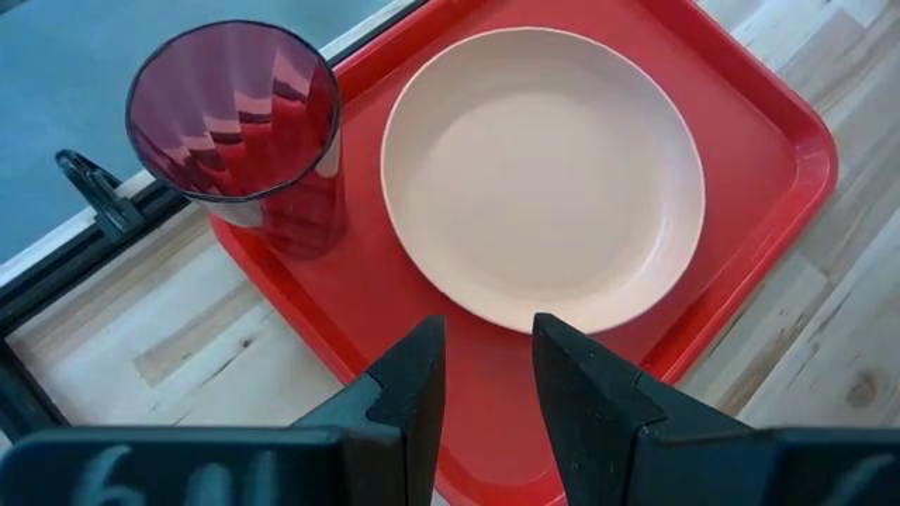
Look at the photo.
Operator: What's the forward offset of the plate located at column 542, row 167 from the fingertips along the tool axis in cm?
Robot: 28.3 centimeters ahead.
Operator: What's the forward offset of the cup from the fingertips along the tool axis in cm?
Robot: 16.0 centimeters ahead.
Operator: how much to move the arm left or right and up or down so it lines up with the cup
Answer in cm.
Robot: Move 13.0 centimeters to the left and 4.8 centimeters up.
Operator: The plate: left or right of the hand?
Robot: Going by the photo, right.
